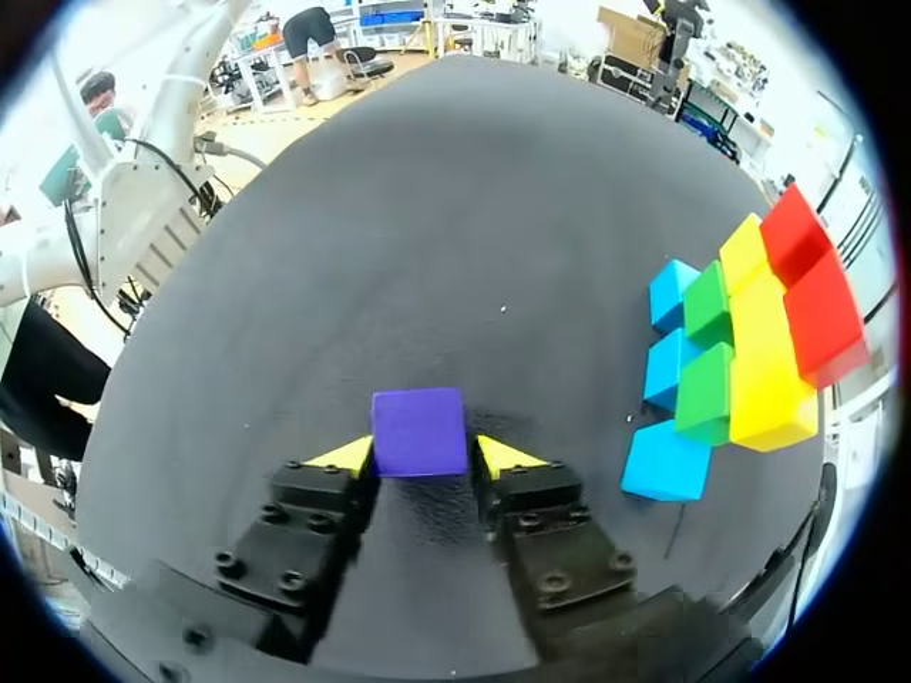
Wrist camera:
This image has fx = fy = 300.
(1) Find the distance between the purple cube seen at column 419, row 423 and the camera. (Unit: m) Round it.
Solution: It's 0.09 m away.
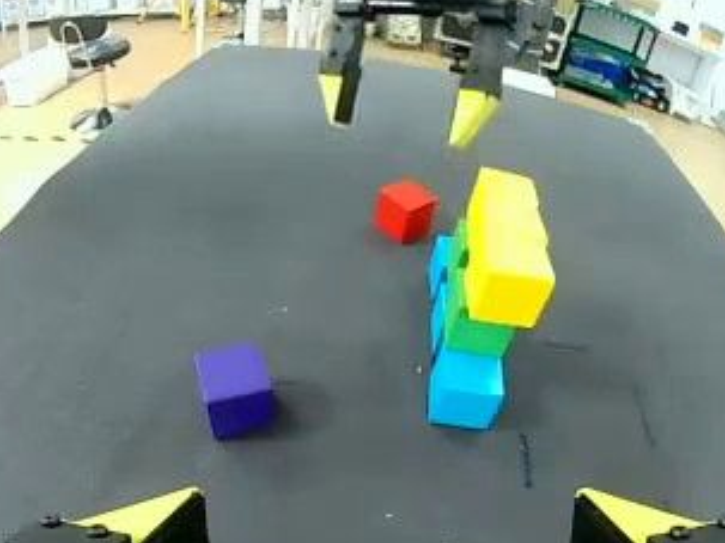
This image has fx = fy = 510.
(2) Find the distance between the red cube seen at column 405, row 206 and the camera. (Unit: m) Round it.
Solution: It's 0.34 m away.
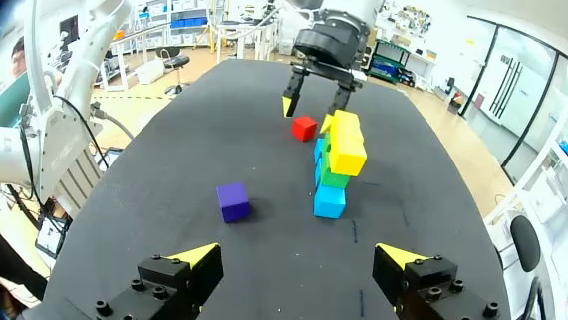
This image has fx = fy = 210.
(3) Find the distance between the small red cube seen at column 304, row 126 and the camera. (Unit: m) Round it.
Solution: It's 0.34 m away.
